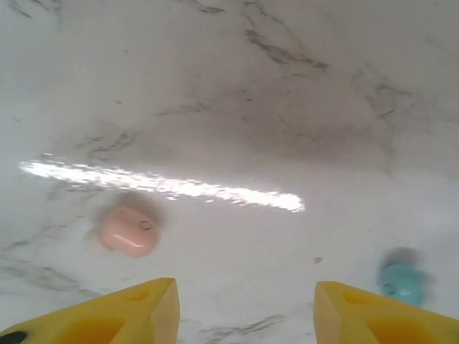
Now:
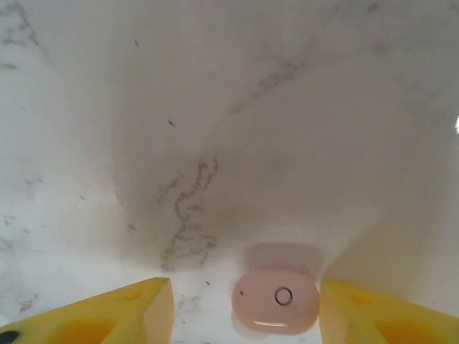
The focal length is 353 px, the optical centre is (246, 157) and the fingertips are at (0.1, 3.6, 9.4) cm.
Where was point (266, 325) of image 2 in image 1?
[121, 240]
